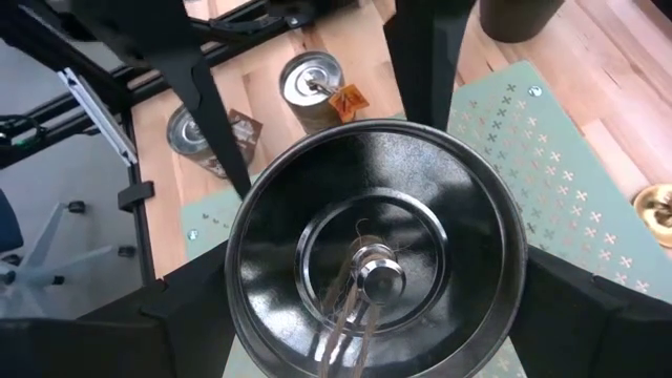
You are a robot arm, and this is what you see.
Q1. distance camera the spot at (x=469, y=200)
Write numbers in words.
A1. Nine centimetres.

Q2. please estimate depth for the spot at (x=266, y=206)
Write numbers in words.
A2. Nine centimetres.

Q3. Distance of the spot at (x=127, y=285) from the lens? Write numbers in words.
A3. One hundred thirty-seven centimetres.

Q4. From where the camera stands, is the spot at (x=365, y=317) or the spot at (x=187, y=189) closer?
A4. The spot at (x=365, y=317).

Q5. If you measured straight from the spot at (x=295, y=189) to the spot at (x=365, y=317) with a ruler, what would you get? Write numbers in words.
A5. Four centimetres.

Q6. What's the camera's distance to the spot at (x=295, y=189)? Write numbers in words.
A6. Nine centimetres.

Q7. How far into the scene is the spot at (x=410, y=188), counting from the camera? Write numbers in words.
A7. Nine centimetres.

